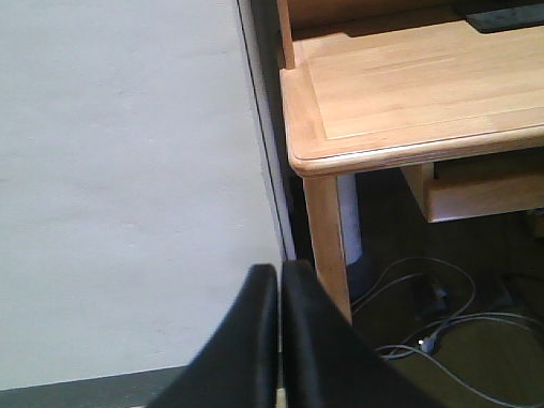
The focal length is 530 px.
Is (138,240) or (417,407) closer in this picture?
(417,407)

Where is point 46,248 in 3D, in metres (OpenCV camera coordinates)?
(-0.408, 0.081, 0.978)

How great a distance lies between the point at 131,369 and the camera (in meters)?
1.16

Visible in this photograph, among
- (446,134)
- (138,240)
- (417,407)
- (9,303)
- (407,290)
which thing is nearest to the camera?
(417,407)

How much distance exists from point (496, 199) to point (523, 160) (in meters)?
0.05

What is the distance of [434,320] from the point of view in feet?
4.31

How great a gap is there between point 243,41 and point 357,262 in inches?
30.88

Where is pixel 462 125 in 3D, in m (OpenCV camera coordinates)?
(0.206, -0.085, 0.573)

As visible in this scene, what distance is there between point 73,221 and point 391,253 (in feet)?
3.04

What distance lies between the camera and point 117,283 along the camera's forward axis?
102.6 cm

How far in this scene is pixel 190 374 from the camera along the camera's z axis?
77 millimetres

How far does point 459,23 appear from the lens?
85.7 cm

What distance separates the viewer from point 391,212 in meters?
1.71

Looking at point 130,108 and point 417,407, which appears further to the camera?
point 130,108

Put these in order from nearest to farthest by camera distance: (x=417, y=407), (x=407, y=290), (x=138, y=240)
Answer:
(x=417, y=407), (x=138, y=240), (x=407, y=290)

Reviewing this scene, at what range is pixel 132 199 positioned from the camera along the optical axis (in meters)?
0.92

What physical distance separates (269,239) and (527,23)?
550 mm

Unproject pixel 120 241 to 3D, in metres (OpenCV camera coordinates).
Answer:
(-0.274, 0.067, 0.972)

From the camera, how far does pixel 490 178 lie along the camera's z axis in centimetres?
59.4

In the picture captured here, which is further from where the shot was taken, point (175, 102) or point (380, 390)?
point (175, 102)

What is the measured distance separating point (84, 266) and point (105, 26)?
45.8cm

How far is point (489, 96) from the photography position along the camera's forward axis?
0.62 m

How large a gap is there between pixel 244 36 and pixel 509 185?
429 millimetres
